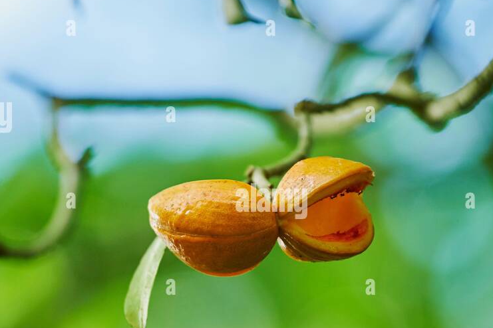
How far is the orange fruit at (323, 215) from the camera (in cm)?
72.4
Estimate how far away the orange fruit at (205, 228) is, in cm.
71.7
